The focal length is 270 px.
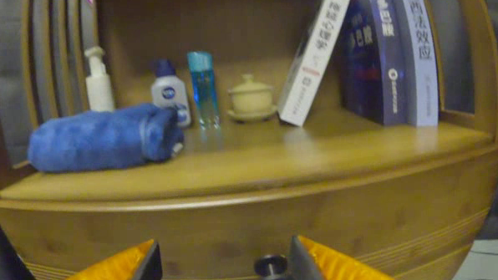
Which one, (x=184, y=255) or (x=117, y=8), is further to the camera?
(x=117, y=8)

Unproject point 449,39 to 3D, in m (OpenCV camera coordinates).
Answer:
(0.614, -0.343, 0.607)

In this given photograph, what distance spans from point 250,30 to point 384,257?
0.482 metres

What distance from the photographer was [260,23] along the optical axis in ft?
1.625

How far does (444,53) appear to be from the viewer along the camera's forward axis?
0.618 metres

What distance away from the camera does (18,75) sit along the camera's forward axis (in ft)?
1.548

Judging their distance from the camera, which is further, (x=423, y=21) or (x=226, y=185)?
(x=423, y=21)

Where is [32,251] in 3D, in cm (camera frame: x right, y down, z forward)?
(-21.5, 13.1, 18.9)

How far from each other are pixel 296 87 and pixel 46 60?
0.356 m

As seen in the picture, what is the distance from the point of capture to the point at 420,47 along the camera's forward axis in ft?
0.870

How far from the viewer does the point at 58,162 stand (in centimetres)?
23.6

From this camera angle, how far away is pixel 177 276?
204 millimetres

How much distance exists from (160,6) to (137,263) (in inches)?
20.94

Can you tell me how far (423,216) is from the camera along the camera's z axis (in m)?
0.216

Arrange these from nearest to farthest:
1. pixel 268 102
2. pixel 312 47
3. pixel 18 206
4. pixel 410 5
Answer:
pixel 18 206, pixel 410 5, pixel 312 47, pixel 268 102

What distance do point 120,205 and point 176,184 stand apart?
4.8cm

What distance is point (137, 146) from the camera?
24.5 centimetres
